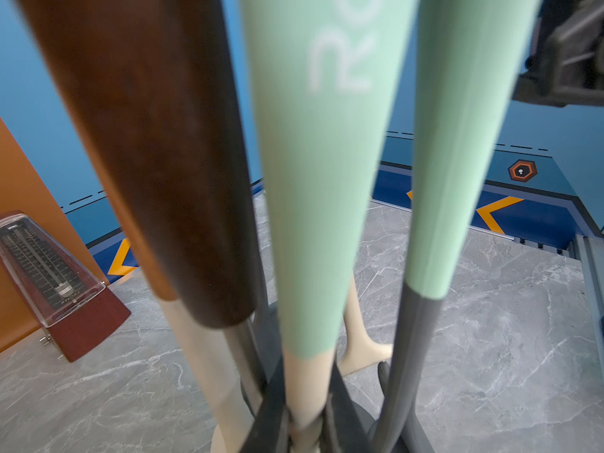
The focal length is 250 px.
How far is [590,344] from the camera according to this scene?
336 mm

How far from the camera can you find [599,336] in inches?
13.54

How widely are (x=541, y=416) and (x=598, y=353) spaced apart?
0.14 metres

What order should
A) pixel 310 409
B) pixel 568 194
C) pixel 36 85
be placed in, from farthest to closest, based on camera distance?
1. pixel 568 194
2. pixel 36 85
3. pixel 310 409

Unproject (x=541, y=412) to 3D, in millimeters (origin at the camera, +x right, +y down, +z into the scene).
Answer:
(273, 198, 283)

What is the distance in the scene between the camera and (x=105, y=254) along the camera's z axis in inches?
20.26

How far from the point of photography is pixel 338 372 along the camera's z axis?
0.276 feet

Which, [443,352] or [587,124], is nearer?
[443,352]

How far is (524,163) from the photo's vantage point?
1.665ft

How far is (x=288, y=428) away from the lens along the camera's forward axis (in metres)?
0.07

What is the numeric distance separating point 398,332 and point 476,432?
1.032 feet

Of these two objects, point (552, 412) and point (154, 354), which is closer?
point (552, 412)

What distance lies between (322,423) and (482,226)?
2.232 feet

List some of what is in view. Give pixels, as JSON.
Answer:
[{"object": "cream-necked utensil", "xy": [307, 372]}]

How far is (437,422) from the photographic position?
11.21 inches

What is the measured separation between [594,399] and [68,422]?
632 mm

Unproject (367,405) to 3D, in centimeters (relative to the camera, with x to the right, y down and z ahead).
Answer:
(7.9, 20.2, 30.5)

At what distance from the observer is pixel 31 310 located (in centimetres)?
35.1
